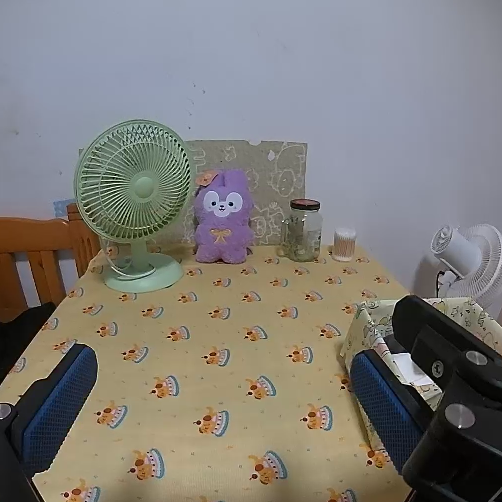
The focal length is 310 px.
Prompt: Once the picture is given a quarter turn to the right, is the white fan seen at column 476, row 255 positioned higher or lower than the purple plush toy?
Response: Lower

Prompt: If you flipped this picture across its horizontal axis, on which side of the green desk fan seen at column 134, row 175 would the purple plush toy be: right or left?
Response: Right

Prompt: If the camera panned right, would the white fan seen at column 476, row 255's distance from the centre of the view grow?
Response: No

Prompt: To fix the centring error on the green desk fan seen at column 134, row 175, should the camera be rotated right or left?
Response: Left

Prompt: If the green desk fan seen at column 134, row 175 were put where the purple plush toy is and the purple plush toy where the green desk fan seen at column 134, row 175 is, would the purple plush toy be moving away from the camera?
Response: No

